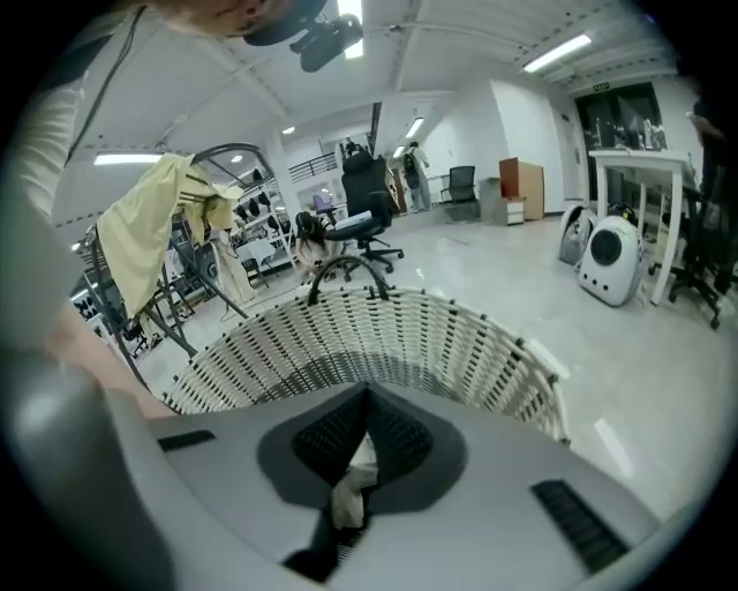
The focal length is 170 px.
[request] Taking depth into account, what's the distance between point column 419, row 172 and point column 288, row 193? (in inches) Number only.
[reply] 108.4
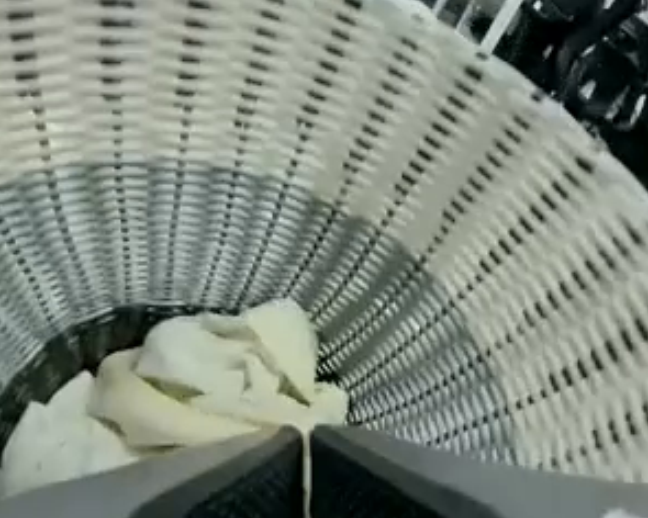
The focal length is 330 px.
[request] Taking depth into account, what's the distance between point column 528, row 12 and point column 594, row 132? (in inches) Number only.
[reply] 77.7
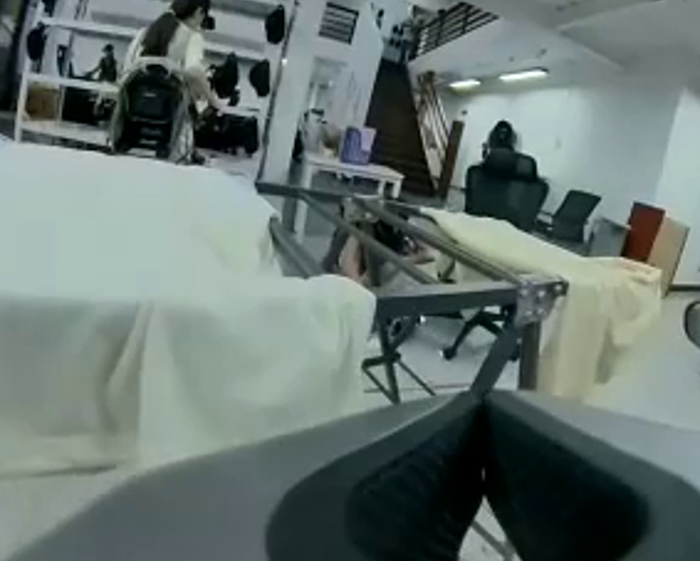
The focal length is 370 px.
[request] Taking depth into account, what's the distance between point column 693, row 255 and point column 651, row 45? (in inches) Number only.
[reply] 109.5
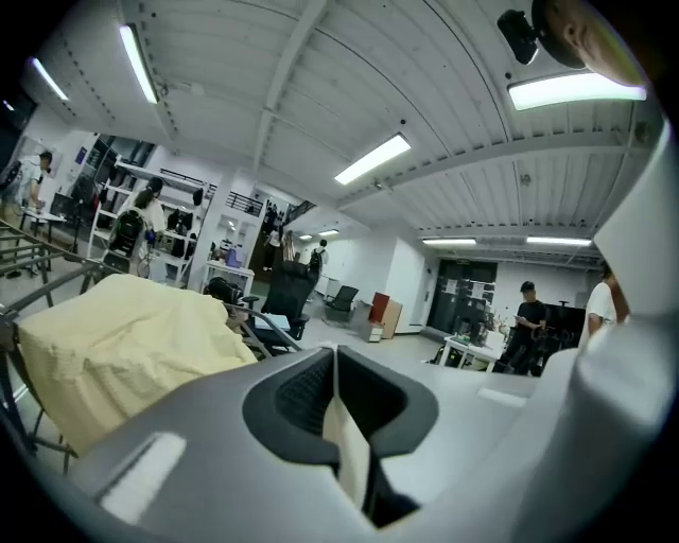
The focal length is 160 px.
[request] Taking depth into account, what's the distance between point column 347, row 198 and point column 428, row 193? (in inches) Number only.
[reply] 66.9
